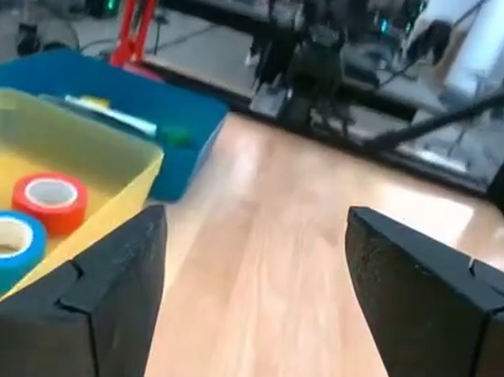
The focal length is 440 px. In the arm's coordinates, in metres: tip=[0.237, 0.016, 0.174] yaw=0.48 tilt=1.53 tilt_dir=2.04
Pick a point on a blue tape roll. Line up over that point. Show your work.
Blue tape roll: at (0, 237)
Spot straight below the gripper: below the image
Gap right in the image ~ -0.124 m
Gap up in the image ~ 0.167 m
Image right, in the arm's axes = (cos(yaw), sin(yaw)) = (cos(0.48), sin(0.48)) = (0.887, 0.462)
Image up, in the arm's axes = (-sin(yaw), cos(yaw)) = (-0.462, 0.887)
Move = gap right * image right + gap up * image up = -0.124 * (0.887, 0.462) + 0.167 * (-0.462, 0.887) = (-0.187, 0.091) m
New position = tip + move = (0.237, 0.016) + (-0.187, 0.091) = (0.050, 0.107) m
Distance to move = sqrt((-0.187)**2 + 0.091**2) = 0.208 m
Already lined up (within 0.02 m)? 0.208 >= 0.02, so no
